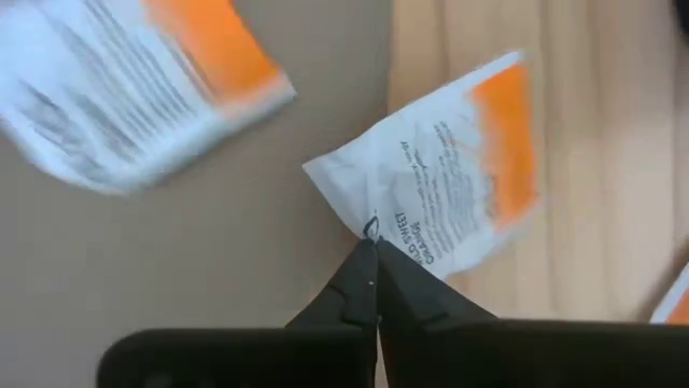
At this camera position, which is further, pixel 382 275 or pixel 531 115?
pixel 531 115

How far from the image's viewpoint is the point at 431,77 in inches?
5.01

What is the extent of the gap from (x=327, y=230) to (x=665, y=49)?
15.1 centimetres

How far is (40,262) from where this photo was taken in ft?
0.38

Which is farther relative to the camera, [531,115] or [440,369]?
[531,115]

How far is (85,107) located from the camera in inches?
4.22

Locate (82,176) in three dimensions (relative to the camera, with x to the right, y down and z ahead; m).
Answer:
(-0.083, -0.006, 0.111)

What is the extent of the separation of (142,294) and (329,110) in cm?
9.1

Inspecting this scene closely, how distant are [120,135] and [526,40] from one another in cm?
14.7

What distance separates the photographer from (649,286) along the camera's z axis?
14.4 cm

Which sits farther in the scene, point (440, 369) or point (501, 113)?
point (501, 113)

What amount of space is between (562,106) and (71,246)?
18.5cm

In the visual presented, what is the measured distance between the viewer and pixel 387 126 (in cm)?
10.4

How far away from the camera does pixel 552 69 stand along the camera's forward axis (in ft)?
0.43

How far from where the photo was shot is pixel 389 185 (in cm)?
10.6

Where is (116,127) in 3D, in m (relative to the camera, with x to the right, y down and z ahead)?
(-0.071, -0.021, 0.109)

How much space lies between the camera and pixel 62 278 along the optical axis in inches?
4.60

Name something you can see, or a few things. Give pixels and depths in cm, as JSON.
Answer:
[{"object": "orange-and-white tea sachet", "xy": [458, 177], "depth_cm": 11.6}]
